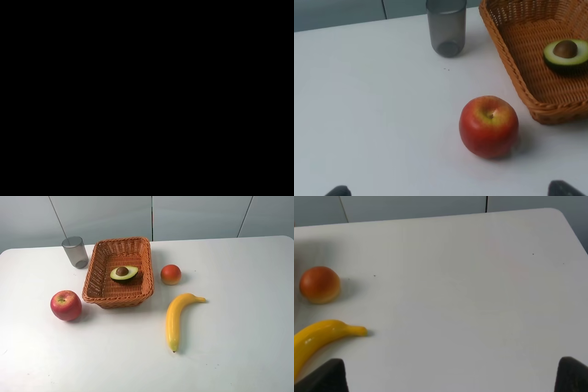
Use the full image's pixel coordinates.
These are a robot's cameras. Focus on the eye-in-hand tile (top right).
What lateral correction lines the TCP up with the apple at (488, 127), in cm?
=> For the apple at (488, 127): 6 centimetres right.
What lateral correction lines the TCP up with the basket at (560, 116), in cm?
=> For the basket at (560, 116): 17 centimetres right.
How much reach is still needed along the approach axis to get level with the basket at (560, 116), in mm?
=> Close to 286 millimetres.
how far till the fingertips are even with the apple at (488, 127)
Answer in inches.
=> Approximately 10 inches.
